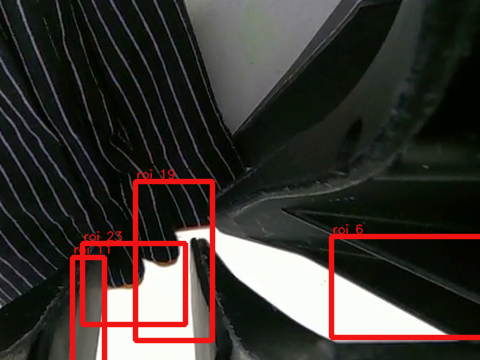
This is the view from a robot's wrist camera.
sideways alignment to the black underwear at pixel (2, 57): 3.7 centimeters to the left
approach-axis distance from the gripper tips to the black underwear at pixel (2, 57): 2.1 centimeters
